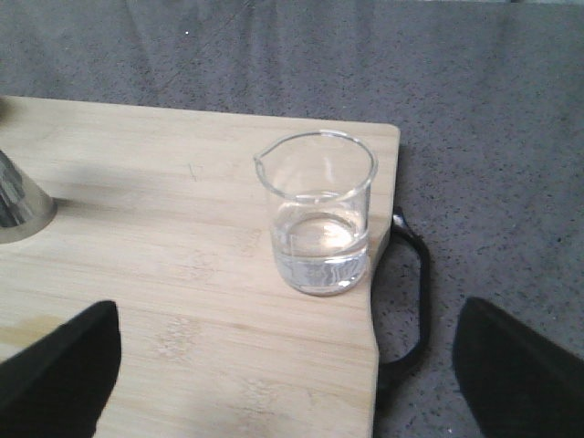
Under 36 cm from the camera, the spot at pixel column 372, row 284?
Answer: yes
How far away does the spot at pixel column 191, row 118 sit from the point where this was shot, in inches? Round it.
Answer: 13 in.
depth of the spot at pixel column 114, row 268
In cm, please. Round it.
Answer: Maybe 22 cm.
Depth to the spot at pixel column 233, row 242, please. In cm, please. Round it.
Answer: 23 cm.
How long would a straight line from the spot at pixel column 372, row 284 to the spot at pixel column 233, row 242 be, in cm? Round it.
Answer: About 7 cm.
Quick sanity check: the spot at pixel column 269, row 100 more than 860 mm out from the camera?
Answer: no
